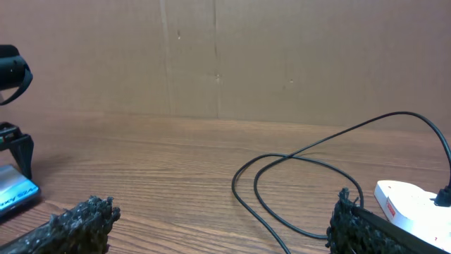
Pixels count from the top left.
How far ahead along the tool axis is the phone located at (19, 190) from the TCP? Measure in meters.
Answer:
0.204 m
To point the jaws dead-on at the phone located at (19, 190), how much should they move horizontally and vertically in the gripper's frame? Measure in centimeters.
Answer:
Left: 31.8 cm / down: 16.5 cm
